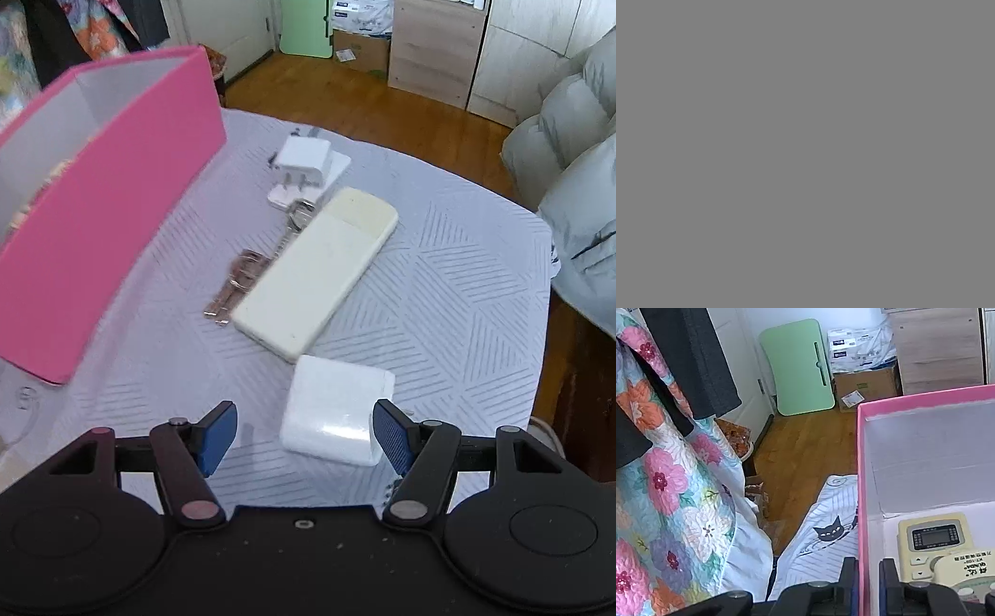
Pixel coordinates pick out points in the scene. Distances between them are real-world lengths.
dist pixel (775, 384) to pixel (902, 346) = 93 centimeters
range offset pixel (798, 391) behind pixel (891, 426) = 218 centimeters
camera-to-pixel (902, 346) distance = 188 centimeters
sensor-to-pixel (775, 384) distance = 249 centimeters
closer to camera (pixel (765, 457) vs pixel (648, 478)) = pixel (648, 478)
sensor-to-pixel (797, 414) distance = 254 centimeters
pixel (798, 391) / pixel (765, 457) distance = 58 centimeters
